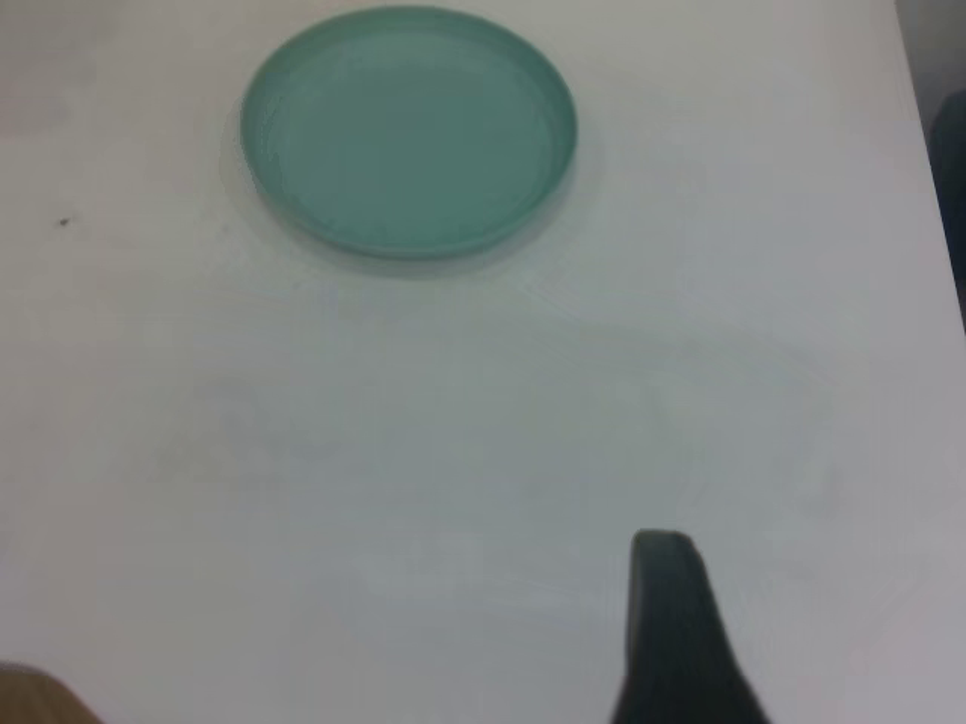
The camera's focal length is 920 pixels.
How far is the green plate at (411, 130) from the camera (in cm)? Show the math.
Actual size ≈ 20.7 cm
Opposite edges: (240, 133), (577, 133)
Apparent size = 577 − 240 = 337 px
Distance = focal length × actual size / apparent size = 920 × 20.7 / 337 = 56.5 cm
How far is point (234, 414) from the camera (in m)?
0.479
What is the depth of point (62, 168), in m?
0.559
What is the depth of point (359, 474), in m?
0.464
